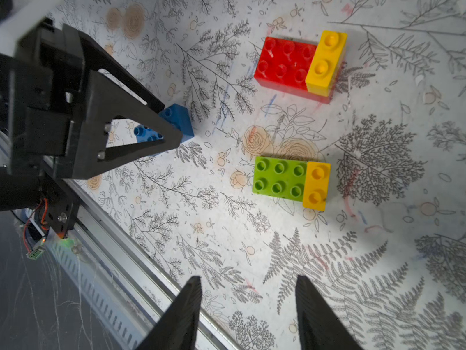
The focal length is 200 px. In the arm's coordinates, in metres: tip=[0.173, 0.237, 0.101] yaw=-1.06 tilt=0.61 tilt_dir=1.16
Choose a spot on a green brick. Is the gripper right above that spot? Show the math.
Green brick: pixel (278, 179)
Going straight down, the gripper lands at: (287, 236)
Error right in the image: about -0.005 m
Error up in the image: about 0.048 m
Image right, in the arm's axes = (cos(yaw), sin(yaw)) = (cos(-1.06), sin(-1.06)) = (0.489, -0.872)
Image up, in the arm's axes = (-sin(yaw), cos(yaw)) = (0.872, 0.489)
Move = error right * image right + error up * image up = -0.005 * (0.489, -0.872) + 0.048 * (0.872, 0.489) = (0.039, 0.028) m
New position = tip + move = (0.173, 0.237) + (0.039, 0.028) = (0.212, 0.265) m
Length of the move = sqrt(0.039^2 + 0.028^2) = 0.048 m
Lined up (within 0.02 m)? 0.048 >= 0.02, so no
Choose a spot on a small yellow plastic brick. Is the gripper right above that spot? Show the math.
Small yellow plastic brick: pixel (329, 54)
Going straight down, the gripper lands at: (287, 236)
Error right in the image: about 0.035 m
Error up in the image: about 0.124 m
Image right, in the arm's axes = (cos(yaw), sin(yaw)) = (cos(-1.06), sin(-1.06)) = (0.489, -0.872)
Image up, in the arm's axes = (-sin(yaw), cos(yaw)) = (0.872, 0.489)
Move = error right * image right + error up * image up = 0.035 * (0.489, -0.872) + 0.124 * (0.872, 0.489) = (0.125, 0.030) m
New position = tip + move = (0.173, 0.237) + (0.125, 0.030) = (0.298, 0.267) m
Length of the move = sqrt(0.125^2 + 0.030^2) = 0.129 m
Lined up (within 0.02 m)? 0.129 >= 0.02, so no
